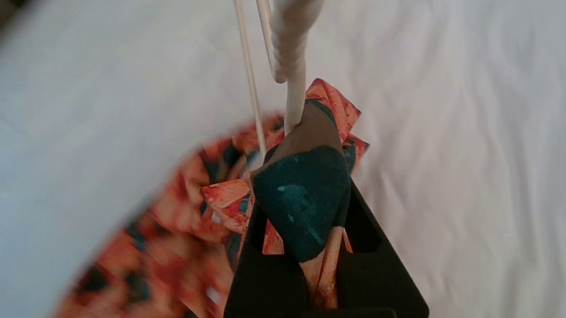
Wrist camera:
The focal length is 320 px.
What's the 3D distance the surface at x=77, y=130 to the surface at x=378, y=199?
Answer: 43.8 centimeters
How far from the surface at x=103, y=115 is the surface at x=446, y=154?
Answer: 48.1 centimeters
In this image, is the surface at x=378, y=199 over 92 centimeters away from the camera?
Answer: no
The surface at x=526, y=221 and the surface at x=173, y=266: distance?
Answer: 42.4 centimeters
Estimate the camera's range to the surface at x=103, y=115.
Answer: 47.6 centimeters
